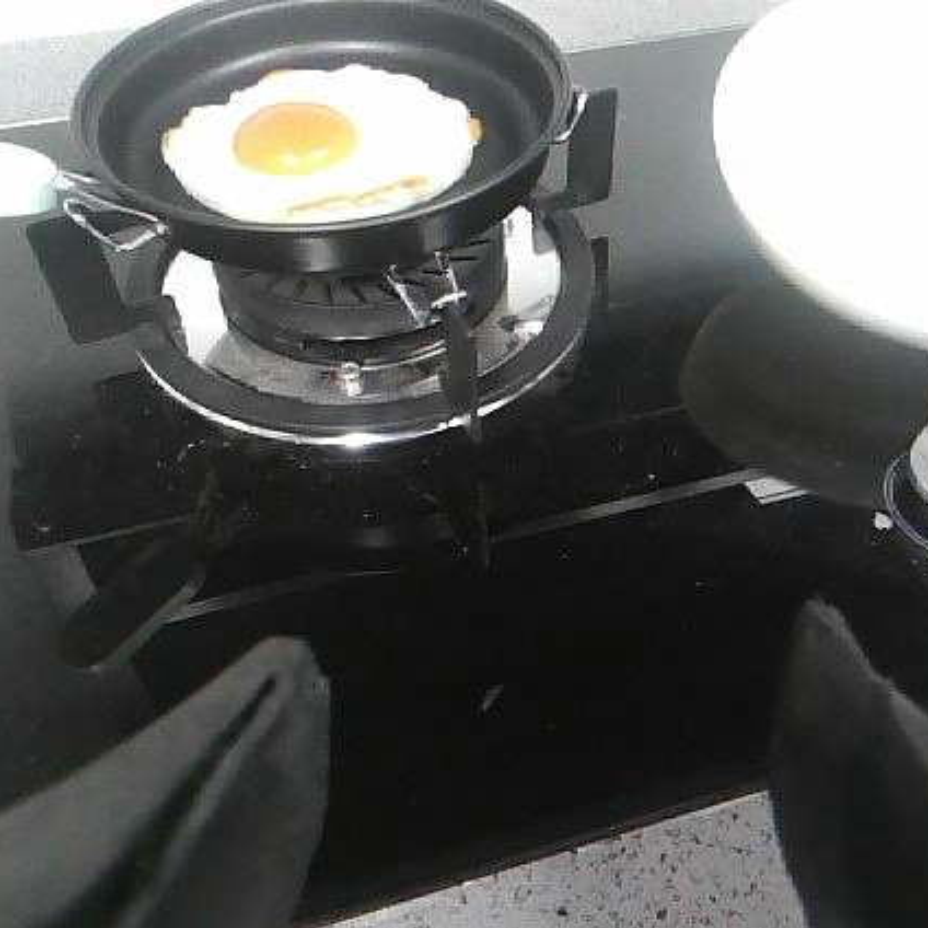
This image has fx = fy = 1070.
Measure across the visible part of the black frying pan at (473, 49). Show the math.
Actual size ~ 15.4 cm
Edges: (77, 136), (559, 136)
Apparent size = 559 - 77 = 482 px
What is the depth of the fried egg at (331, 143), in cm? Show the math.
Actual size ~ 10.6 cm
Edges: (165, 159), (479, 130)
Apparent size = sqrt((479 - 165)**2 + (159 - 130)**2) = 315 px
Depth = focal length * actual size / apparent size = 1070 * 10.6 / 315 = 36.0 cm
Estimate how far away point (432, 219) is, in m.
0.323
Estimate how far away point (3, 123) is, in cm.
51.1
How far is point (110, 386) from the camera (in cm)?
38.8
